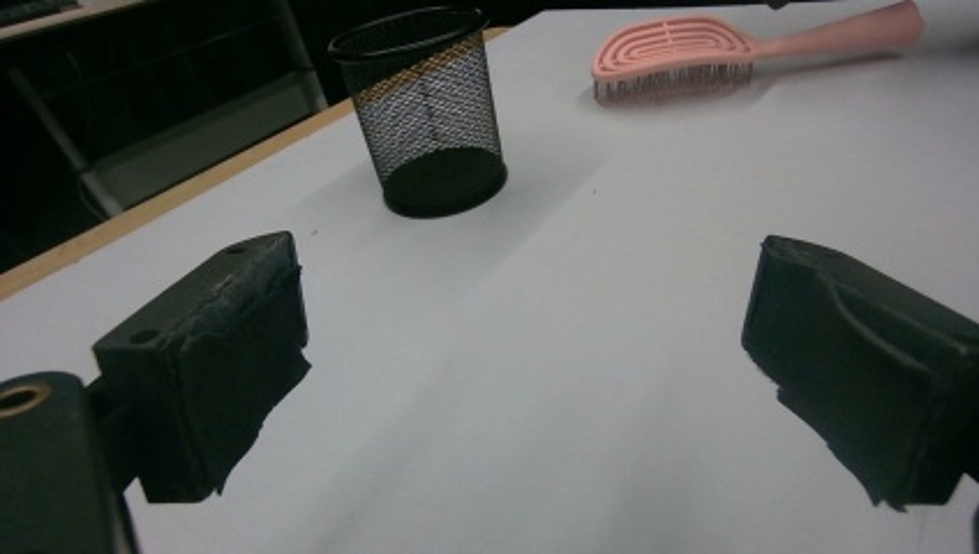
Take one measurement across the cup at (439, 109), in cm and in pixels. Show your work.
True size ≈ 7.4 cm
Opposite edges: (363, 131), (489, 95)
Size in pixels = √((489 - 363)² + (131 - 95)²) = 131 px
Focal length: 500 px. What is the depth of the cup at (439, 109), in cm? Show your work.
Distance from the camera = focal length × true size / size in pixels = 500 × 7.4 / 131 = 28.2 cm
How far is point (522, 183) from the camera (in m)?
0.321
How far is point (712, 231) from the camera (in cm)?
25.0
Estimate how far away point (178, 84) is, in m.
1.535
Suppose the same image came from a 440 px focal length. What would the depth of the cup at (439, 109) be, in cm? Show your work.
Distance from the camera = focal length × true size / size in pixels = 440 × 7.4 / 131 = 24.9 cm
